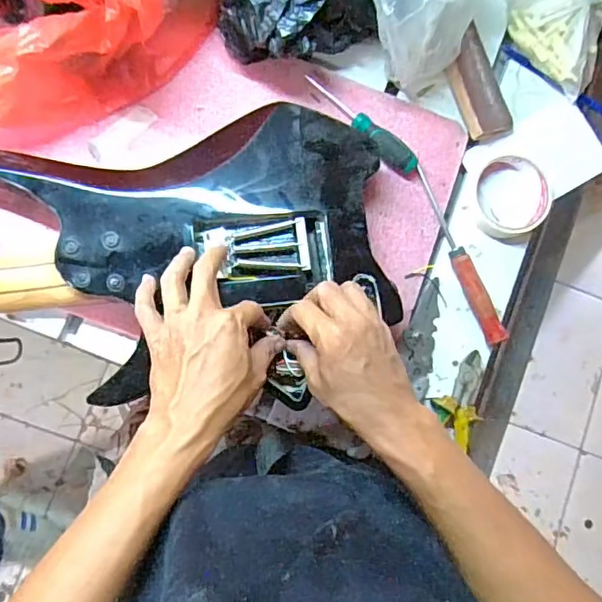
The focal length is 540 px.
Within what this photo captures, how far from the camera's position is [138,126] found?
54.5cm

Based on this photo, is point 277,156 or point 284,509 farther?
point 277,156

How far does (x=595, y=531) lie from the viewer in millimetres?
1325

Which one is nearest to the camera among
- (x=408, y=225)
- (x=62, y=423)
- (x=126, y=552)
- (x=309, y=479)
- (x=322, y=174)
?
(x=126, y=552)

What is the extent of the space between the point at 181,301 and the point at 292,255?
0.413ft

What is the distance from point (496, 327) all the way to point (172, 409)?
0.34 m

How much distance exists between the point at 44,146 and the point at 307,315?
1.085ft

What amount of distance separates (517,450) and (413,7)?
118.2 centimetres

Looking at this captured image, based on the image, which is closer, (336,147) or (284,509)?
(284,509)

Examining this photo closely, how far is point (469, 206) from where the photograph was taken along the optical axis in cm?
56.9

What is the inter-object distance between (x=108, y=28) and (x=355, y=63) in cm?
25.9

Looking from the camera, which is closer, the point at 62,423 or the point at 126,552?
the point at 126,552

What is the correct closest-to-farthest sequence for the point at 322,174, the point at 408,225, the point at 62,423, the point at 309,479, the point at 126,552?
the point at 126,552
the point at 309,479
the point at 322,174
the point at 408,225
the point at 62,423

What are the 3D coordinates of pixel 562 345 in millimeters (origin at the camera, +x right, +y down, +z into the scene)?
(651, 110, 1336)

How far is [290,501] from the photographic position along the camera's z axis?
1.248ft

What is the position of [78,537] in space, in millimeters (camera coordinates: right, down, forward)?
(-144, 153, 346)

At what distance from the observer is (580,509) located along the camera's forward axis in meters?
1.33

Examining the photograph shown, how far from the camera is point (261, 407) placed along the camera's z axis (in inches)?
22.04

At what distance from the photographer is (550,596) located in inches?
14.60

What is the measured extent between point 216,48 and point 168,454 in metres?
0.42

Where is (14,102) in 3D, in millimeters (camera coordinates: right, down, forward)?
(-252, -175, 472)

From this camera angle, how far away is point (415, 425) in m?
0.41

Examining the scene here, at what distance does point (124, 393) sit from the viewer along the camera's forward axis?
46.9cm
